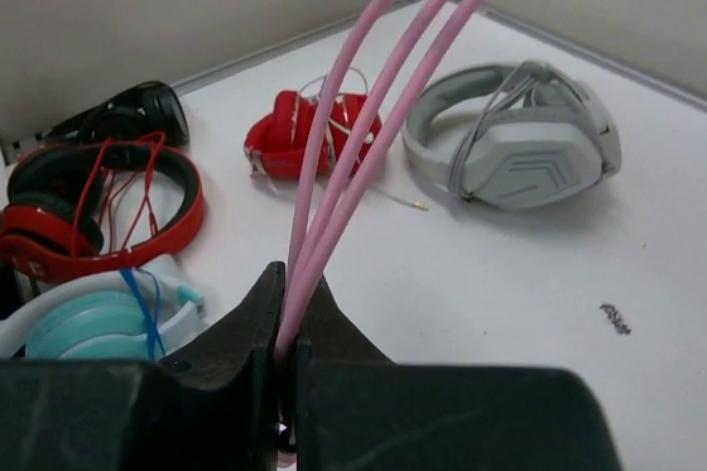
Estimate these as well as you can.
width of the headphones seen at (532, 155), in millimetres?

around 182 mm

